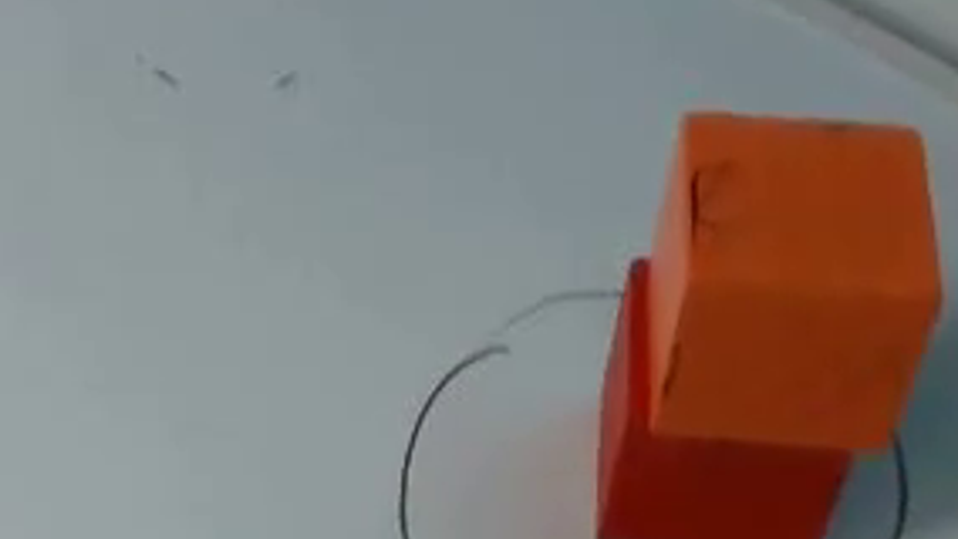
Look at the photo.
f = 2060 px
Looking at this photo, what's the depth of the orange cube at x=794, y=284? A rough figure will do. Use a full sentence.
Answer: The camera is separated from the orange cube at x=794, y=284 by 410 millimeters.
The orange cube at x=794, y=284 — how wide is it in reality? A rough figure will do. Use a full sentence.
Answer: Measured across, the orange cube at x=794, y=284 comes to 61 millimeters.
